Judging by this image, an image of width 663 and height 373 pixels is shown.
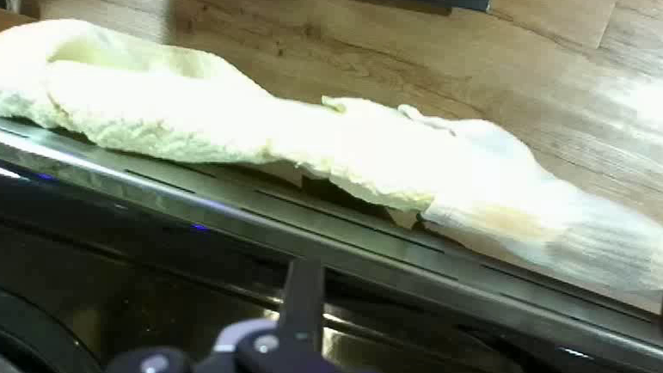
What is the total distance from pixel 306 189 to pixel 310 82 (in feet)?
2.935

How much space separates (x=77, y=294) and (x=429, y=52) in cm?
104.9

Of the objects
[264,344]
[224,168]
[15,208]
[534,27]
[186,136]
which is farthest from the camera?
[534,27]

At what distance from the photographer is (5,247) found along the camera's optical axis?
0.290 m

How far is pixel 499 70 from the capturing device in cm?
124.4

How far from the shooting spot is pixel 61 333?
292 millimetres

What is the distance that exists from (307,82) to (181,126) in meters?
0.922

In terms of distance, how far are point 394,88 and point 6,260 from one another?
1030 millimetres

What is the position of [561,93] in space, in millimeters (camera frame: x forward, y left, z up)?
(1246, -463, 187)

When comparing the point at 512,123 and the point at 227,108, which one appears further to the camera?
the point at 512,123

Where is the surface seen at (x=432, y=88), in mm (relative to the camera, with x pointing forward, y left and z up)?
(1253, -203, 195)

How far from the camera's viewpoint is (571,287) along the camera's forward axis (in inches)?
15.15

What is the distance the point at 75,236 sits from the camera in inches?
11.38

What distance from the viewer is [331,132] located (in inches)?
14.03

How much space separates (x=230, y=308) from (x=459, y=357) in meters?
0.111

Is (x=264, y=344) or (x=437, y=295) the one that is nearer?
(x=264, y=344)

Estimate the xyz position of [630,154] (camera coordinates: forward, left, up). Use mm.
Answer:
(1260, -615, 67)

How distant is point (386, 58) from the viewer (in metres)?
1.251

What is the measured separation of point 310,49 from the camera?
4.129ft

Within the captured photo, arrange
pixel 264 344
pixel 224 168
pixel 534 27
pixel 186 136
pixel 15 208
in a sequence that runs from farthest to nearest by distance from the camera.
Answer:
pixel 534 27
pixel 224 168
pixel 186 136
pixel 15 208
pixel 264 344

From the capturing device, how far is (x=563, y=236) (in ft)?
1.190

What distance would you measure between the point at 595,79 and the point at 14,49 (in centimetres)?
113.6

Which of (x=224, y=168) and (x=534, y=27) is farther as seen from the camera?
(x=534, y=27)
